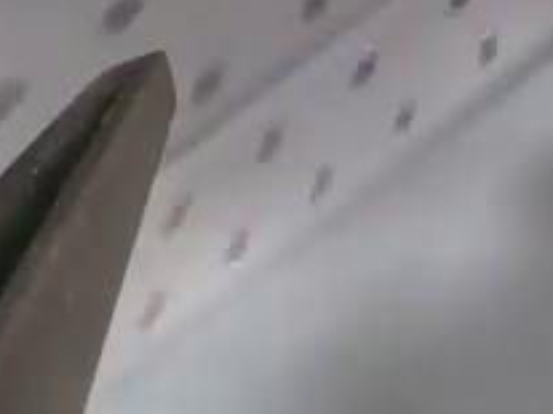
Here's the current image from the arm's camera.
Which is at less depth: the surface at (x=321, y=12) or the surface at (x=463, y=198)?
The surface at (x=321, y=12).
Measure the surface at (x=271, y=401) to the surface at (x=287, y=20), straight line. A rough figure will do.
About 9 cm.
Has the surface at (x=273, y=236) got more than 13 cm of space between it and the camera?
Yes.
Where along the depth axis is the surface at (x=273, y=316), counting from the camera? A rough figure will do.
About 21 cm.
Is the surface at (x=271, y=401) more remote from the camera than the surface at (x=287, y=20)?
Yes.
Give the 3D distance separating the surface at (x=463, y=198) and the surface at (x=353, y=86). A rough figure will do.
About 4 cm.
